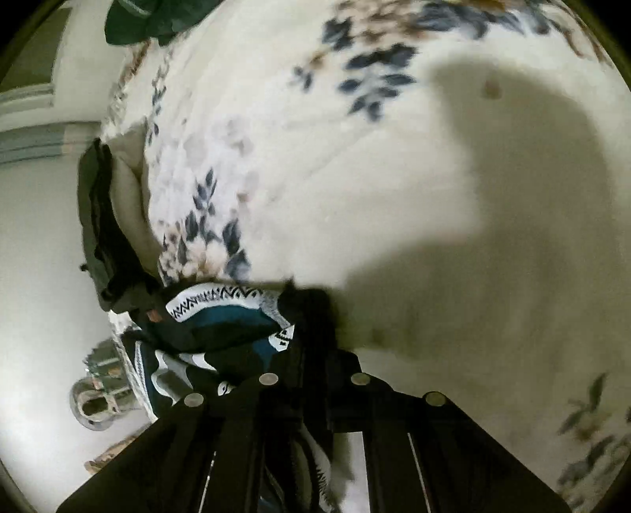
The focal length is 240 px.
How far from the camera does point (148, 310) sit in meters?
0.261

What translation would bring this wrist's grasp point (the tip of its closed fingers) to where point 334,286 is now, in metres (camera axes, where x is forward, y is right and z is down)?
(0.002, 0.012, -0.027)

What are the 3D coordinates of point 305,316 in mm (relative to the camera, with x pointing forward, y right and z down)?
(124, -3, 25)

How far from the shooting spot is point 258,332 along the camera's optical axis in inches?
6.12

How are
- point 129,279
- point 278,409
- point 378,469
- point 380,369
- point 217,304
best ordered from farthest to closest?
point 129,279
point 217,304
point 380,369
point 278,409
point 378,469

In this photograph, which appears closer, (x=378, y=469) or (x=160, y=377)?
(x=378, y=469)

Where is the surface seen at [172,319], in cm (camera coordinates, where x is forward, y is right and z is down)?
(22.1, -14.5, 5.4)

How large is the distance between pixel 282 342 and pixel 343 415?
8.0 centimetres

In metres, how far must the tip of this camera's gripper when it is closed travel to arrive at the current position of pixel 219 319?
0.083

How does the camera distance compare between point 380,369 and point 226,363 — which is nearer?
point 380,369

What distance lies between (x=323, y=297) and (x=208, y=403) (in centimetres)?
8.6

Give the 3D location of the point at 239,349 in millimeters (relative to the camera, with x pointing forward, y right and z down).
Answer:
(165, -52, 60)

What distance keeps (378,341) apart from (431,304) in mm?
35

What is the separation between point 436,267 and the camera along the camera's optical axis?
100mm

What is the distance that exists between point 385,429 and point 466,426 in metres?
0.028

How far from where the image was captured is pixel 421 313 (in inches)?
4.23

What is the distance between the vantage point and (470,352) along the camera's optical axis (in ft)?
0.313

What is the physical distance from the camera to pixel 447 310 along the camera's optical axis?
100 mm

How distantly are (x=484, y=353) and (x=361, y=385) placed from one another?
7.0cm

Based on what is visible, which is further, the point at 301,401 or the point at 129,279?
the point at 129,279

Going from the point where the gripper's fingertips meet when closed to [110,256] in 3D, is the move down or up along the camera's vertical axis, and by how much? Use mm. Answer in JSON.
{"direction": "up", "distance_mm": 52}

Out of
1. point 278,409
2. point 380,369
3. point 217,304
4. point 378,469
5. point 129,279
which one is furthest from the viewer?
point 129,279

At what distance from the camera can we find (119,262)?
0.236 meters

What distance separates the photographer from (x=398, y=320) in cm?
11.4

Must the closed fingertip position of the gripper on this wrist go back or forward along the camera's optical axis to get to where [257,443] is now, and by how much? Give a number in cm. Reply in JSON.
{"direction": "back", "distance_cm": 7.8}

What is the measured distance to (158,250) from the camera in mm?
252

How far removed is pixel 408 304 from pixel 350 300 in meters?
0.031
